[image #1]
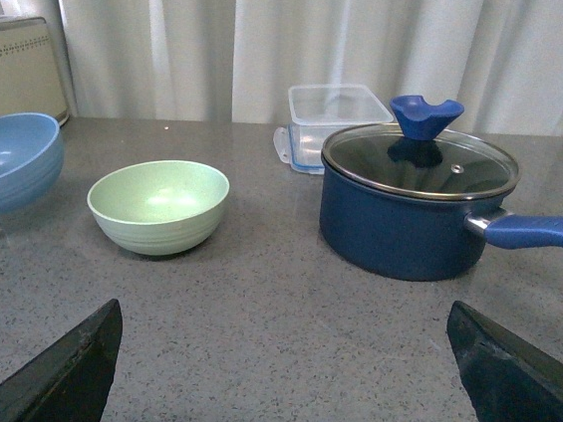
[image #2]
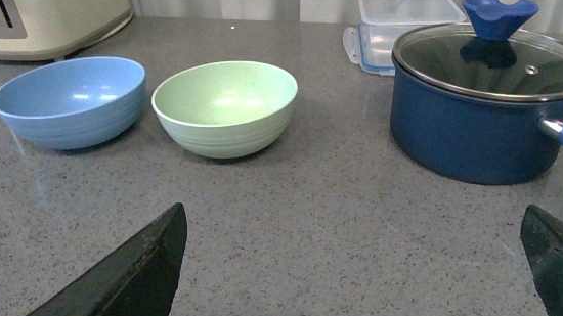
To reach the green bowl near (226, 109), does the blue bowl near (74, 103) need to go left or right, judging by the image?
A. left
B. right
B. right
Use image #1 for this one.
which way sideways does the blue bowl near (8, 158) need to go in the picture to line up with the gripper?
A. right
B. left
A. right
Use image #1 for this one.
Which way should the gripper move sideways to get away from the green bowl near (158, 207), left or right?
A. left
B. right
B. right
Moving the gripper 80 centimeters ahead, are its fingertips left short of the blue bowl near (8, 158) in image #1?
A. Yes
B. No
B. No
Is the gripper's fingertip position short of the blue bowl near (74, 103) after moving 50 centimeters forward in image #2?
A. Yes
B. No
B. No
